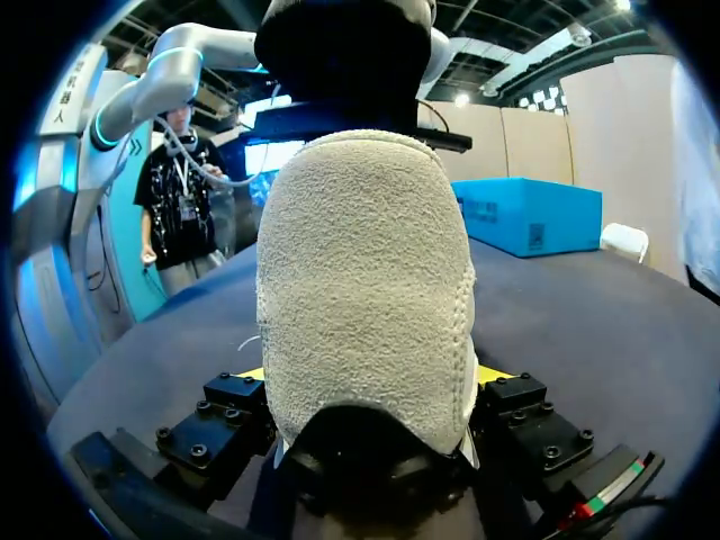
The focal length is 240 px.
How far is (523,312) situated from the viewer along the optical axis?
20.1 cm

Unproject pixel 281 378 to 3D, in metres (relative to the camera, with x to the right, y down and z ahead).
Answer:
(-0.028, 0.030, 0.062)

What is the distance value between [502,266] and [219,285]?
481 millimetres

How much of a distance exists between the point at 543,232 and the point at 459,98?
14.948ft

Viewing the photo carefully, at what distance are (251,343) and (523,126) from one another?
9.285 feet

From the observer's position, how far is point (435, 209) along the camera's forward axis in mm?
66

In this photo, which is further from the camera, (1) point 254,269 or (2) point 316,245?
(1) point 254,269

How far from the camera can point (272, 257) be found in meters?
0.067

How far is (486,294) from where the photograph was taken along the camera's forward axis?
0.250 metres

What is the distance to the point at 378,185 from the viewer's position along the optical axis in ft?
0.208

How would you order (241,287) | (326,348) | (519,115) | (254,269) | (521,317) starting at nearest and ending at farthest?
(326,348) → (521,317) → (241,287) → (254,269) → (519,115)

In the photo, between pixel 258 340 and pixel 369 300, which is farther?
pixel 258 340

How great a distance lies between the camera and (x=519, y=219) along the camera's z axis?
0.350 meters

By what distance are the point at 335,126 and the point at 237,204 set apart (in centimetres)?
229.3

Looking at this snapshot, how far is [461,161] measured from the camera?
6.737 ft

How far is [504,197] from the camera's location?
1.247ft

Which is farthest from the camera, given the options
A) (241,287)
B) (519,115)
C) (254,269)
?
(519,115)

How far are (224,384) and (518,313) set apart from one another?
0.238 m

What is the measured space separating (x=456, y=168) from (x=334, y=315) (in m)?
2.432

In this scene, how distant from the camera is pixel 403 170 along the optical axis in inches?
2.54

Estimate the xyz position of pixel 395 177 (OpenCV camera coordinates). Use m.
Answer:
(0.006, -0.029, 0.064)

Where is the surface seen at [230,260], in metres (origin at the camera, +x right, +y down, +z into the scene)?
(-0.390, -0.044, 0.547)

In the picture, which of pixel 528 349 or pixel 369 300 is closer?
pixel 369 300
